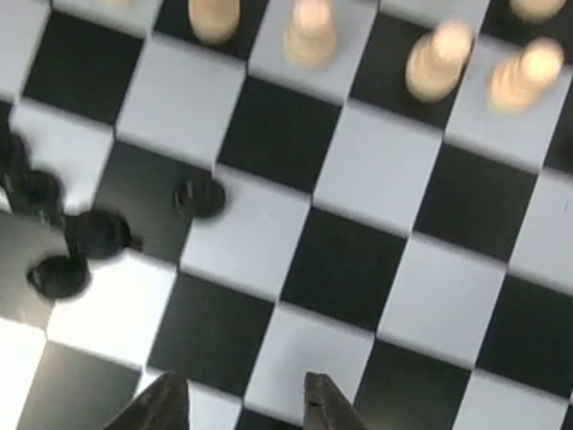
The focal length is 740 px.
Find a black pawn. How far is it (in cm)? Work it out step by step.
Pixel: (60, 273)
Edges: (28, 278), (89, 278)
Size in pixels = 89 - 28 = 61 px
Actual size: about 1.8 cm
Depth = focal length * actual size / size in pixels = 740 * 1.8 / 61 = 21.8 cm
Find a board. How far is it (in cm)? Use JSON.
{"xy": [508, 285], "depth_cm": 22.5}
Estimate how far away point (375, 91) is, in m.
0.22
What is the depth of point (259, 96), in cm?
22.4
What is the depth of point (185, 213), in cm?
22.0
